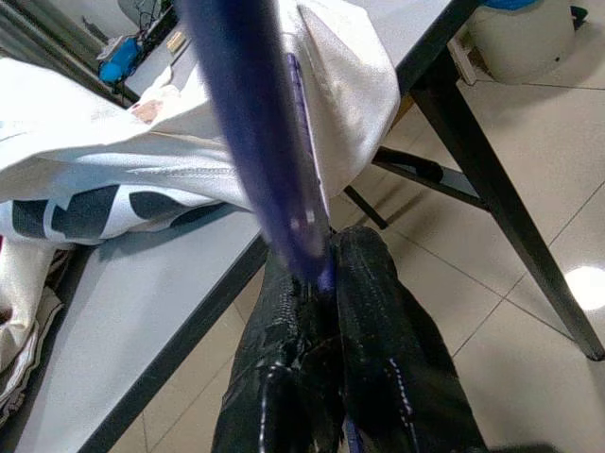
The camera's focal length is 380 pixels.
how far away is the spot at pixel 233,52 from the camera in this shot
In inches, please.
2.4
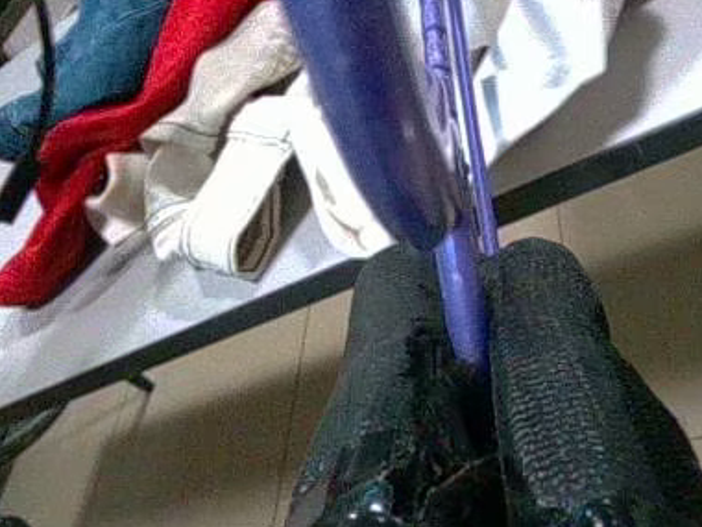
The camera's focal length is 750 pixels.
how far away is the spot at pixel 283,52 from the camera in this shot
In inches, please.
14.5
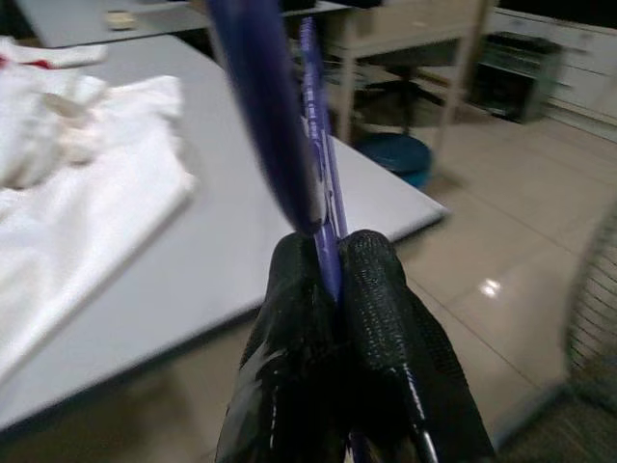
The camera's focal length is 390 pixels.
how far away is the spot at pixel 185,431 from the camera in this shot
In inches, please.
32.6
